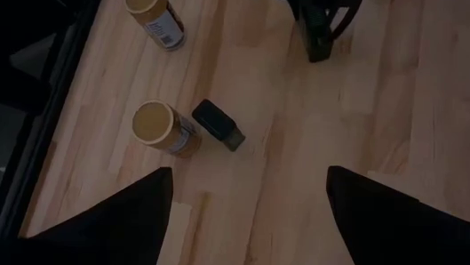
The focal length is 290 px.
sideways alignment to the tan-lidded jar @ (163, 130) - 9 centimeters left
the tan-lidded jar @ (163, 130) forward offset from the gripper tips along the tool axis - 24 centimeters
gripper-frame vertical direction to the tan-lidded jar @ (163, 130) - down
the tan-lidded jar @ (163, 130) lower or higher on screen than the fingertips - higher
